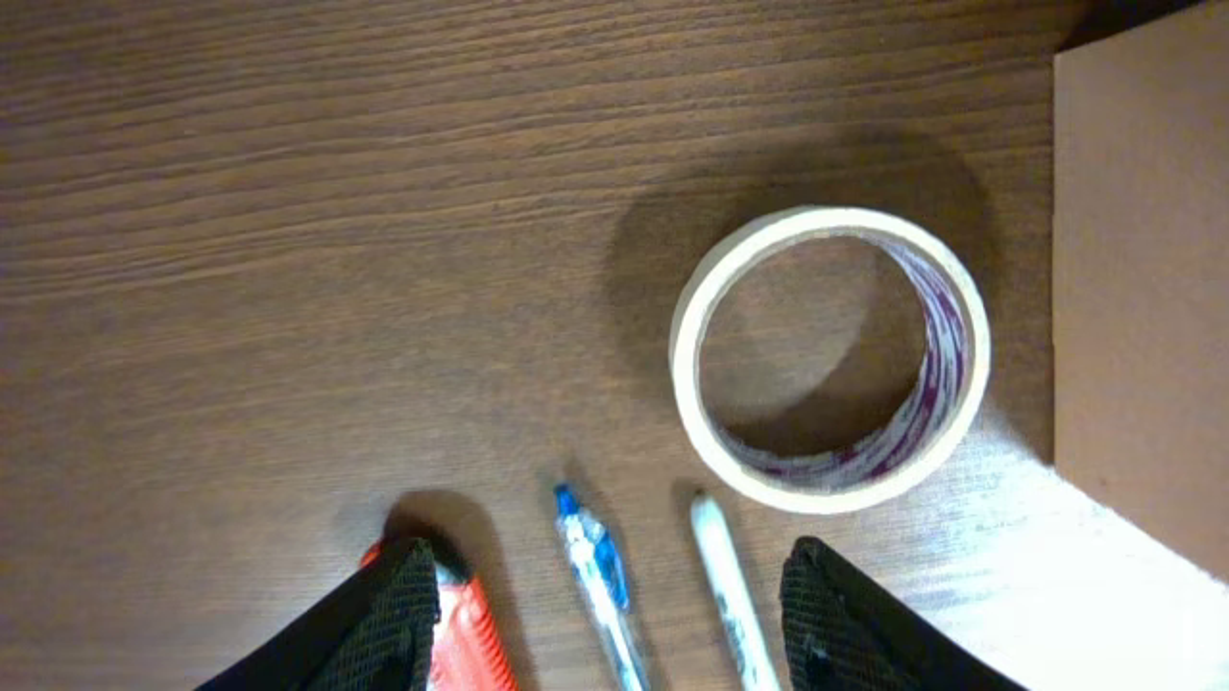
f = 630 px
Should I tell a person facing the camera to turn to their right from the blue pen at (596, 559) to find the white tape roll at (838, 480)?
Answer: no
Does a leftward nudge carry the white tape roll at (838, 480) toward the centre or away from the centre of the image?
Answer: toward the centre
